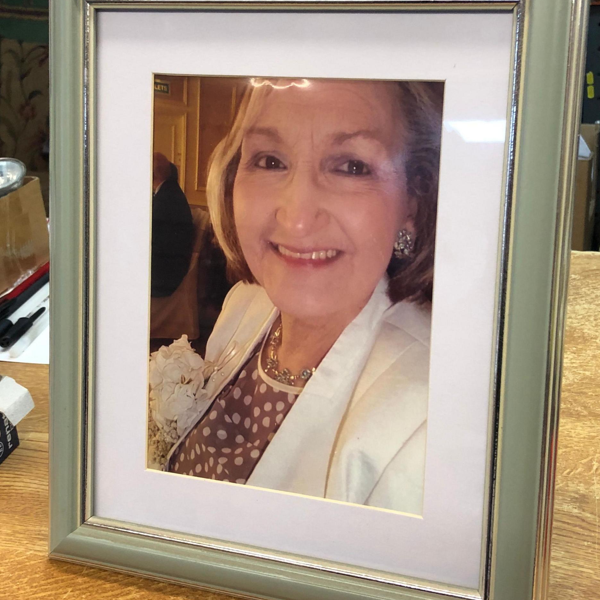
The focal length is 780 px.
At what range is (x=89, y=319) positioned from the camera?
18.5 inches

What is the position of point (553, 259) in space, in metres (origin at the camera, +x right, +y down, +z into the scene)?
(0.13, -0.02, 0.39)

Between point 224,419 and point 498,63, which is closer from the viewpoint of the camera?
point 498,63

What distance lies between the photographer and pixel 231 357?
461 mm

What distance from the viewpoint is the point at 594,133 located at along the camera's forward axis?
185 cm

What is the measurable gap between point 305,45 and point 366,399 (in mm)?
193

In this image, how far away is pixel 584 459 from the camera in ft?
1.91

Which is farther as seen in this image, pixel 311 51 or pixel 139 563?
pixel 139 563

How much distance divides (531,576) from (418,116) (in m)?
0.25

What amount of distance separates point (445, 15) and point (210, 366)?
0.24m

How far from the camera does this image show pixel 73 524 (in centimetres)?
49

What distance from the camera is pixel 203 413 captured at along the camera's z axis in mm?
465

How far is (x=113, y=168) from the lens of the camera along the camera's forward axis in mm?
453

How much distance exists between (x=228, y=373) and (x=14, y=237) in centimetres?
59

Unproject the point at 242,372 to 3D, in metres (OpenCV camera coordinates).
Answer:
(-0.03, 0.04, 0.46)

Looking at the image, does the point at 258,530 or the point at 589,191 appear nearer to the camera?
the point at 258,530

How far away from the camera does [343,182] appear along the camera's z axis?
0.42 metres

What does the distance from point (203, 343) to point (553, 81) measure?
0.78ft

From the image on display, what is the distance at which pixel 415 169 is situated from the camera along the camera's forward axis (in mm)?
399

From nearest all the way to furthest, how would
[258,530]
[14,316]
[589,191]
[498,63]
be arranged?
[498,63] → [258,530] → [14,316] → [589,191]

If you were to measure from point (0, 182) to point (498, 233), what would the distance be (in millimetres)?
760

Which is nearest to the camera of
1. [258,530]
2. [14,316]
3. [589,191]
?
[258,530]

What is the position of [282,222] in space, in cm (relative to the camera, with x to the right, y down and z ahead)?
(-1, -4, 44)
